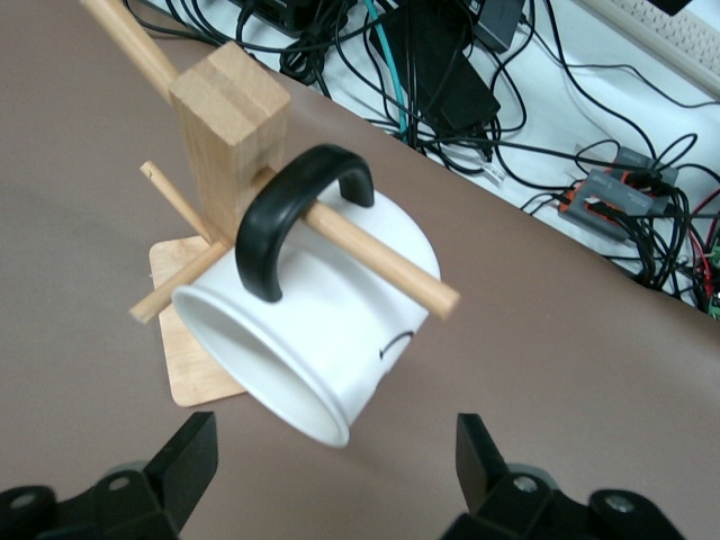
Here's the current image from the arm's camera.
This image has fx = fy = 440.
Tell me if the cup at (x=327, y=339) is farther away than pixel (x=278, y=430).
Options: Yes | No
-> No
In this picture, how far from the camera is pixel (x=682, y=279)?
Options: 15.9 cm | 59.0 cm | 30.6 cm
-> 59.0 cm
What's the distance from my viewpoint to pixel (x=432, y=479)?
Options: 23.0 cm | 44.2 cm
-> 44.2 cm
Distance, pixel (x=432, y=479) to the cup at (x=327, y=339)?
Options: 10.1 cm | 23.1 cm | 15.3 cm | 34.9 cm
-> 34.9 cm
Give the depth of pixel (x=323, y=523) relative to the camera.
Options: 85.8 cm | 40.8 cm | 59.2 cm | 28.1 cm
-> 40.8 cm
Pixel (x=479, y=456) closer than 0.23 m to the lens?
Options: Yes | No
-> Yes
